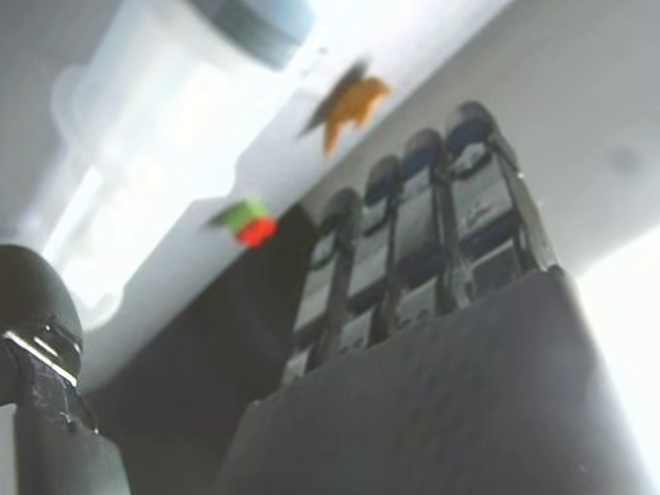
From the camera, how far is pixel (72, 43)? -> about 189 millimeters
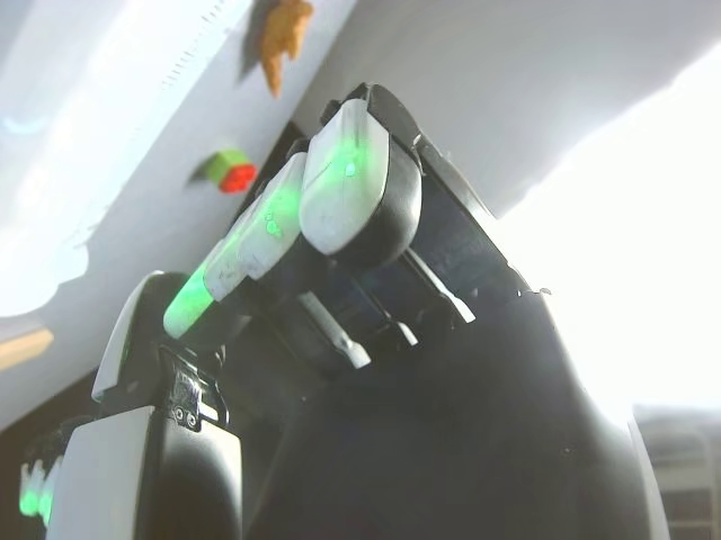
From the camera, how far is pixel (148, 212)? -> about 348 millimeters
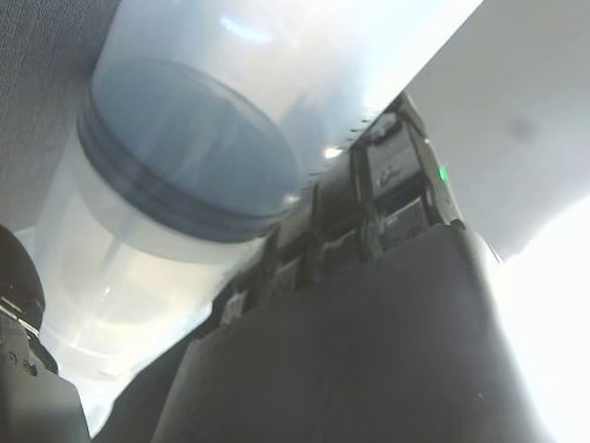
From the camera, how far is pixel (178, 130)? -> about 87 millimeters
